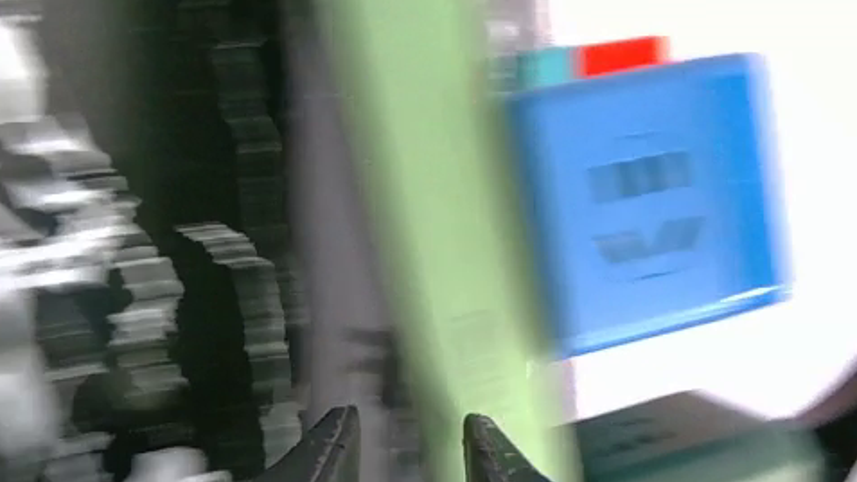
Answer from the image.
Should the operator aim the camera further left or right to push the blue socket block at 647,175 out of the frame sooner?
left
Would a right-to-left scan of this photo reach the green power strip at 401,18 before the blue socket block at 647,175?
no
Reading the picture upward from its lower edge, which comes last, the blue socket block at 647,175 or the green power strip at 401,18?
the green power strip
